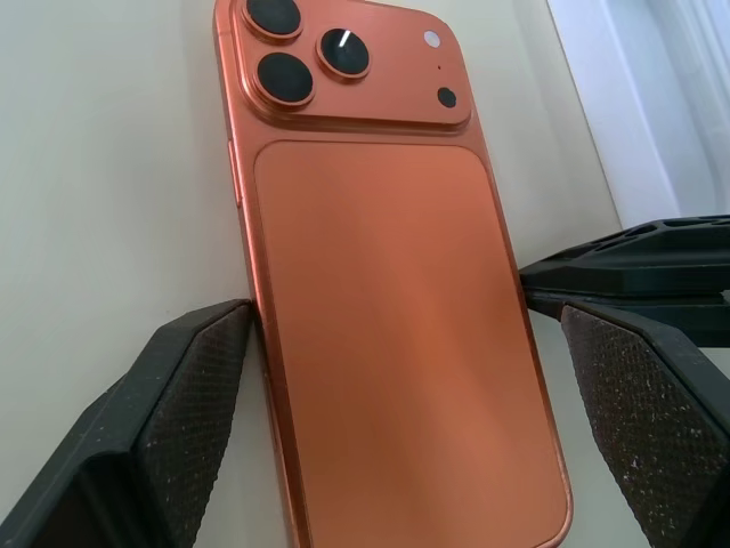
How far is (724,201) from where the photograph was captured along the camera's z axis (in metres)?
0.195

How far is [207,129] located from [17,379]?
2.56 inches

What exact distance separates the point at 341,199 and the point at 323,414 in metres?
0.048

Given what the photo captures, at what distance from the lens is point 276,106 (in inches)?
4.01

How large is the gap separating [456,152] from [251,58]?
0.191 feet

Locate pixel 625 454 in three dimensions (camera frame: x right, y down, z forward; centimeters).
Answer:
(4.4, 3.1, 7.5)

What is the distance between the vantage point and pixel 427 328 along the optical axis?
0.108 m

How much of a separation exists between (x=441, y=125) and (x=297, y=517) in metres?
0.101

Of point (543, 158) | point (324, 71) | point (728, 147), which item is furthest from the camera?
point (728, 147)

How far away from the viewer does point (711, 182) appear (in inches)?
7.71

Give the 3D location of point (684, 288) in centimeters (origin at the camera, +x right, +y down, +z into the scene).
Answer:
(7.9, 0.3, 10.9)

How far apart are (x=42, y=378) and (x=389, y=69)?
0.106 meters

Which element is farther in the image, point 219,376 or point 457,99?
point 457,99

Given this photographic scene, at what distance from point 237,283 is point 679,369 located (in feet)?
0.272

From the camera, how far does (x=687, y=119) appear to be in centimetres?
19.9

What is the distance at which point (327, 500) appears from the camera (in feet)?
0.287

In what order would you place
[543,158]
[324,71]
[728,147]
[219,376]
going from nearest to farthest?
[219,376], [324,71], [543,158], [728,147]

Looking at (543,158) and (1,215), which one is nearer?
(1,215)

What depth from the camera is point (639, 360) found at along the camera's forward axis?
0.236 feet

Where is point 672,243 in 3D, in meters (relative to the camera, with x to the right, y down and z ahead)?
(0.078, -0.008, 0.112)

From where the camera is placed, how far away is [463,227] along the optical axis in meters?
0.120

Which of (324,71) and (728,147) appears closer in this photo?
(324,71)

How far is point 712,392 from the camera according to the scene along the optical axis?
2.36 inches
